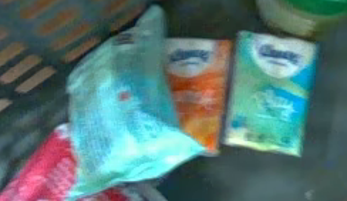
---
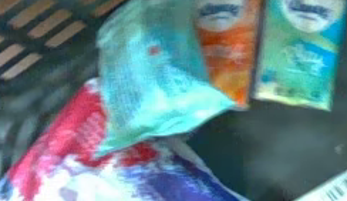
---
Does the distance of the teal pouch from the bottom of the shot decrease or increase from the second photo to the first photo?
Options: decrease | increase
decrease
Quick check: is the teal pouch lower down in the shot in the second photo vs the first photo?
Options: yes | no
no
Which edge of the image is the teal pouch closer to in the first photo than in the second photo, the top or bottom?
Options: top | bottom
bottom
